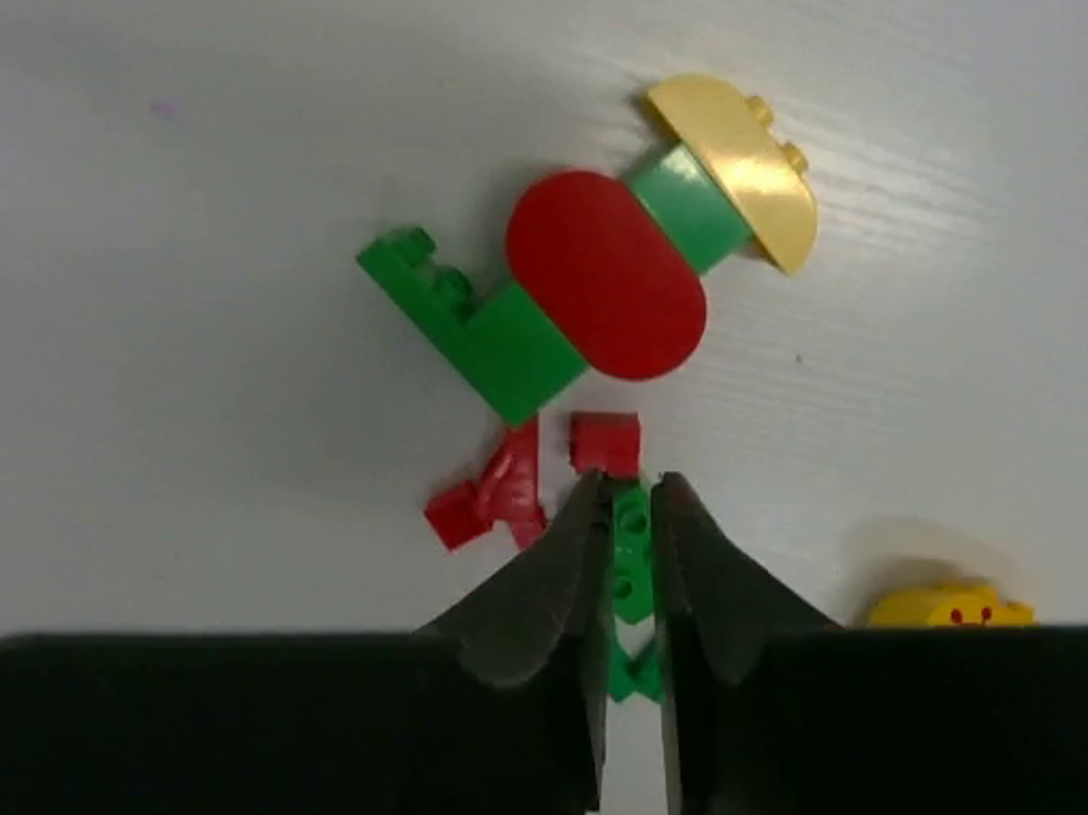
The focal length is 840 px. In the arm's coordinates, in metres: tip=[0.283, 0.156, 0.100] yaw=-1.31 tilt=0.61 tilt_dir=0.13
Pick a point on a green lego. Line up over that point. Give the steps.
Green lego: at (500, 342)
Going straight down, the gripper lands at: (604, 370)
Offset right in the image ≈ -0.029 m
Offset up in the image ≈ 0.009 m
Image right, in the arm's axes = (cos(yaw), sin(yaw)) = (cos(-1.31), sin(-1.31)) = (0.258, -0.966)
Image up, in the arm's axes = (-sin(yaw), cos(yaw)) = (0.966, 0.258)
Move = offset right · image right + offset up · image up = -0.029 · (0.258, -0.966) + 0.009 · (0.966, 0.258) = (0.001, 0.030) m
New position = tip + move = (0.283, 0.156) + (0.001, 0.030) = (0.284, 0.186) m
Distance to move = √(0.001² + 0.030²) = 0.030 m
Lined up already (within 0.02 m)? 0.030 ≥ 0.02, so no
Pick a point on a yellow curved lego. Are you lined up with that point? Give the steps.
Yellow curved lego: at (720, 122)
Going straight down, the gripper lands at: (604, 370)
Offset right in the image ≈ 0.031 m
Offset up in the image ≈ 0.066 m
Image right, in the arm's axes = (cos(yaw), sin(yaw)) = (cos(-1.31), sin(-1.31)) = (0.258, -0.966)
Image up, in the arm's axes = (-sin(yaw), cos(yaw)) = (0.966, 0.258)
Move = offset right · image right + offset up · image up = 0.031 · (0.258, -0.966) + 0.066 · (0.966, 0.258) = (0.072, -0.013) m
New position = tip + move = (0.283, 0.156) + (0.072, -0.013) = (0.355, 0.143) m
Distance to move = √(0.072² + (-0.013)²) = 0.073 m
Lined up (within 0.02 m)? 0.073 ≥ 0.02, so no
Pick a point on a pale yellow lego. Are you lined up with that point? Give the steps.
Pale yellow lego: at (961, 602)
Going straight down, the gripper lands at: (604, 370)
Offset right in the image ≈ 0.114 m
Offset up in the image ≈ -0.083 m
Image right, in the arm's axes = (cos(yaw), sin(yaw)) = (cos(-1.31), sin(-1.31)) = (0.258, -0.966)
Image up, in the arm's axes = (-sin(yaw), cos(yaw)) = (0.966, 0.258)
Move = offset right · image right + offset up · image up = 0.114 · (0.258, -0.966) + (-0.083) · (0.966, 0.258) = (-0.051, -0.132) m
New position = tip + move = (0.283, 0.156) + (-0.051, -0.132) = (0.232, 0.024) m
Distance to move = √((-0.051)² + (-0.132)²) = 0.142 m
Lined up (within 0.02 m)? 0.142 ≥ 0.02, so no
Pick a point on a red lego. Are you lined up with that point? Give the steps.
Red lego: at (604, 438)
Going straight down, the gripper lands at: (604, 370)
Offset right in the image ≈ 0.000 m
Offset up in the image ≈ -0.026 m
Image right, in the arm's axes = (cos(yaw), sin(yaw)) = (cos(-1.31), sin(-1.31)) = (0.258, -0.966)
Image up, in the arm's axes = (-sin(yaw), cos(yaw)) = (0.966, 0.258)
Move = offset right · image right + offset up · image up = 0.000 · (0.258, -0.966) + (-0.026) · (0.966, 0.258) = (-0.025, -0.007) m
New position = tip + move = (0.283, 0.156) + (-0.025, -0.007) = (0.258, 0.149) m
Distance to move = √((-0.025)² + (-0.007)²) = 0.026 m
Lined up (within 0.02 m)? 0.026 ≥ 0.02, so no
